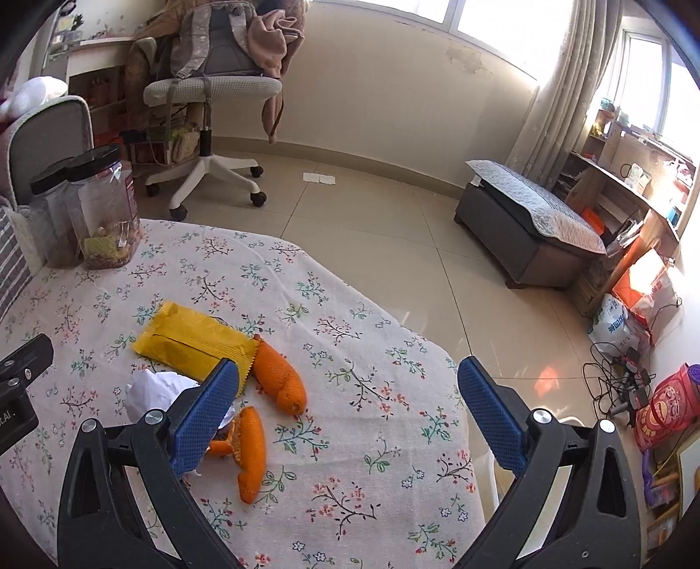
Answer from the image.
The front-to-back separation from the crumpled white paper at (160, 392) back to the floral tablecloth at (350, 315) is 0.212 meters.
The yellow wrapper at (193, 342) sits 0.221 meters from the camera.
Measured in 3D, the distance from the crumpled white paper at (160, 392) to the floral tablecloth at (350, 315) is 0.249 meters.
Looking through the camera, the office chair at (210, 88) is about 0.546 meters away.
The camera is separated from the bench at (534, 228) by 0.810 meters.
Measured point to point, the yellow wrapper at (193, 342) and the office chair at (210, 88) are 0.752 meters apart.
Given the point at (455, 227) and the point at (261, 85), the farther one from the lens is the point at (455, 227).
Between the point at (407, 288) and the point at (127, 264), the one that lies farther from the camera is the point at (407, 288).
